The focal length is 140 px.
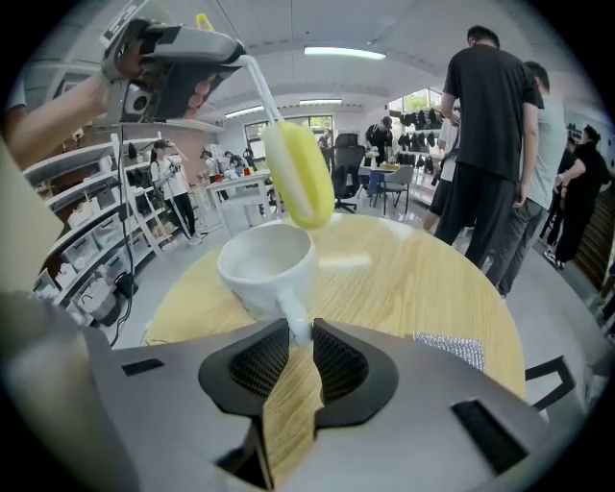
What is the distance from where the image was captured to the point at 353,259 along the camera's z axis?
0.821ft

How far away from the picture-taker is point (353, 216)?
403 mm

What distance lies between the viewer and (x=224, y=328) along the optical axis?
0.535ft

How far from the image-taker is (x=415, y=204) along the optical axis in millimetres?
2445

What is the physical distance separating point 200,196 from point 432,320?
3919 millimetres

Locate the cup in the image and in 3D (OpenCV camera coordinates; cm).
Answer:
(265,262), at (-4.5, 1.7, 15.7)

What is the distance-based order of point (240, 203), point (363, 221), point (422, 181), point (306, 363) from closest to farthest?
1. point (306, 363)
2. point (363, 221)
3. point (240, 203)
4. point (422, 181)

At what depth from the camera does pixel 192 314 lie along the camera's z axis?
178 millimetres

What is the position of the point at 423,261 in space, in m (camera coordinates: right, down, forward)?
(0.211, 0.026, 0.223)

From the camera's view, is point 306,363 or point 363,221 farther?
point 363,221

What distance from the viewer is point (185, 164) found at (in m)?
2.872

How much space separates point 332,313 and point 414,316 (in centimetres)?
10.6

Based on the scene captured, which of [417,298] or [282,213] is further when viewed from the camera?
[282,213]

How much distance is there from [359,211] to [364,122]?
14.245 ft

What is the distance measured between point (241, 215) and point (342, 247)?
2.721m

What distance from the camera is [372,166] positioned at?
7.060 feet

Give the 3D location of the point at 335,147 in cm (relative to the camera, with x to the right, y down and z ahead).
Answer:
(35.0, -120.7, 154.4)

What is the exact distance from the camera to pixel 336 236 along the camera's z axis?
0.320m
